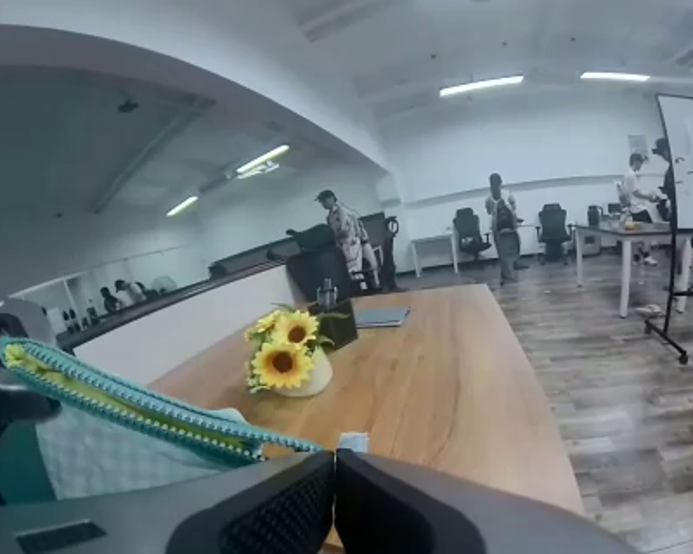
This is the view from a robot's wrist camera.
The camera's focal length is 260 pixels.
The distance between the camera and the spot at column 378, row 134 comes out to 4.6 m.
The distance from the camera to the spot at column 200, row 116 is 2.8 m.
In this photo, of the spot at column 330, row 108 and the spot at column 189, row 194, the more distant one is the spot at column 189, row 194.
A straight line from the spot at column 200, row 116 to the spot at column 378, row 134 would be 3.0 m long.
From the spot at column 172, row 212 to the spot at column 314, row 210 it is 2.7 m.
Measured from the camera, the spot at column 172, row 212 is 4.5 m away.
